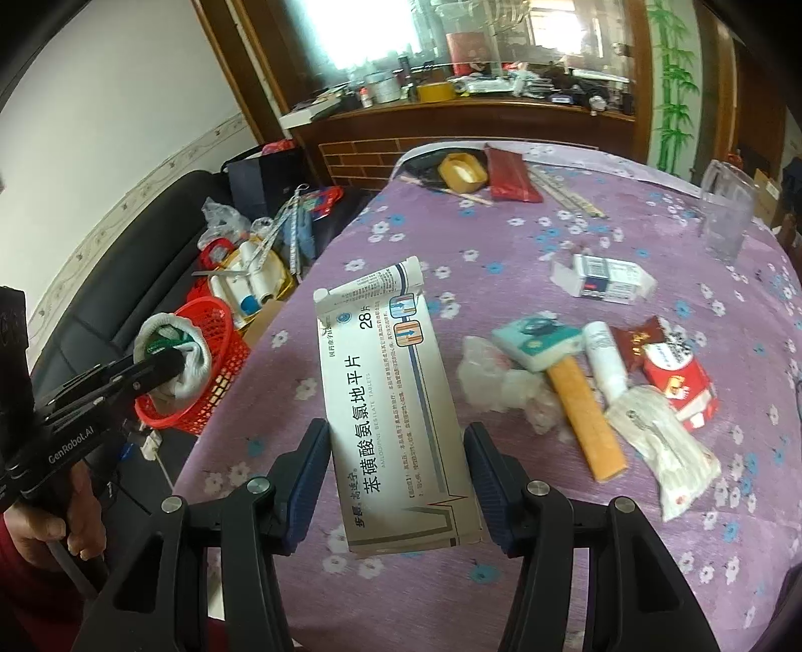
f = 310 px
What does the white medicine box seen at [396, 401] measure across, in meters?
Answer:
0.049 m
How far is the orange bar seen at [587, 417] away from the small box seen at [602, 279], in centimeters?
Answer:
16.0 cm
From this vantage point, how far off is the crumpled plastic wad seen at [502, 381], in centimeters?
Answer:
22.2 cm
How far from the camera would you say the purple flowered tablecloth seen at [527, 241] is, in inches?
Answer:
14.0 in
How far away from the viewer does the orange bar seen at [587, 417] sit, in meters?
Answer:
0.182 m
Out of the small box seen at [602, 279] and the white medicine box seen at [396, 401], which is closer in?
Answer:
the white medicine box
